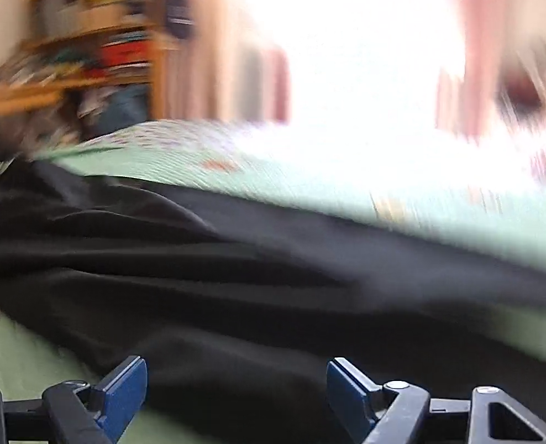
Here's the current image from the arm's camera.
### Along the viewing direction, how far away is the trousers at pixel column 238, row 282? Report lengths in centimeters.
35.1 cm.

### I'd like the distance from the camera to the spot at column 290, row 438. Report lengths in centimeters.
20.9 cm.

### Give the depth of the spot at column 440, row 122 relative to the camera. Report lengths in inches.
97.2 in.

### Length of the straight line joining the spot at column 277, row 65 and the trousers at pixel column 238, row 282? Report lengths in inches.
92.4 in.

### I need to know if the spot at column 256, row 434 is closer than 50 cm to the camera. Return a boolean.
True

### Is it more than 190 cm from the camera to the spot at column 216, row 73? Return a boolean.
True

